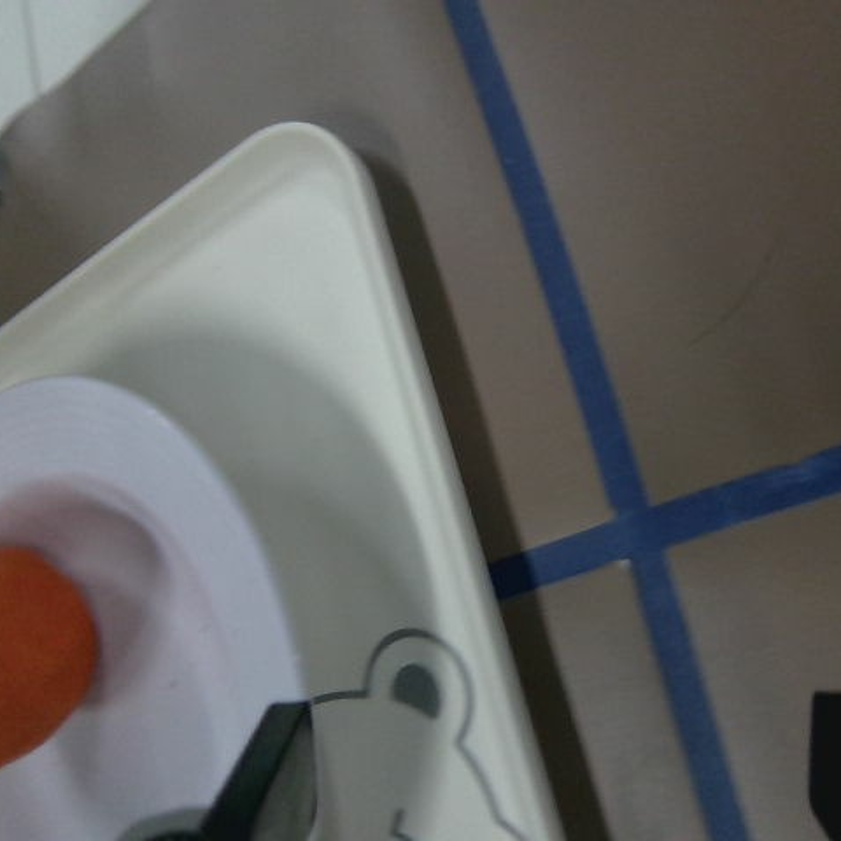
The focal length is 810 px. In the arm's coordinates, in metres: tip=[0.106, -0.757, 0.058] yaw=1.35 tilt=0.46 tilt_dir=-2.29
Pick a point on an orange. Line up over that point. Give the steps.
Orange: at (14, 643)
Spot straight below the gripper: (623, 673)
Offset right in the image ≈ -0.180 m
Offset up in the image ≈ 0.003 m
Image right, in the arm's axes = (cos(yaw), sin(yaw)) = (cos(1.35), sin(1.35)) = (0.219, 0.976)
Image up, in the arm's axes = (-sin(yaw), cos(yaw)) = (-0.976, 0.219)
Move = offset right · image right + offset up · image up = -0.180 · (0.219, 0.976) + 0.003 · (-0.976, 0.219) = (-0.042, -0.175) m
New position = tip + move = (0.106, -0.757) + (-0.042, -0.175) = (0.064, -0.932) m
Distance to move = √((-0.042)² + (-0.175)²) = 0.180 m
Lined up to begin with (within 0.02 m)? 0.180 ≥ 0.02, so no
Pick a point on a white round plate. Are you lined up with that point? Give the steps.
White round plate: at (69, 468)
Spot straight below the gripper: (623, 673)
Offset right in the image ≈ -0.170 m
Offset up in the image ≈ 0.056 m
Image right, in the arm's axes = (cos(yaw), sin(yaw)) = (cos(1.35), sin(1.35)) = (0.219, 0.976)
Image up, in the arm's axes = (-sin(yaw), cos(yaw)) = (-0.976, 0.219)
Move = offset right · image right + offset up · image up = -0.170 · (0.219, 0.976) + 0.056 · (-0.976, 0.219) = (-0.092, -0.154) m
New position = tip + move = (0.106, -0.757) + (-0.092, -0.154) = (0.014, -0.911) m
Distance to move = √((-0.092)² + (-0.154)²) = 0.179 m
Lined up (within 0.02 m)? 0.179 ≥ 0.02, so no
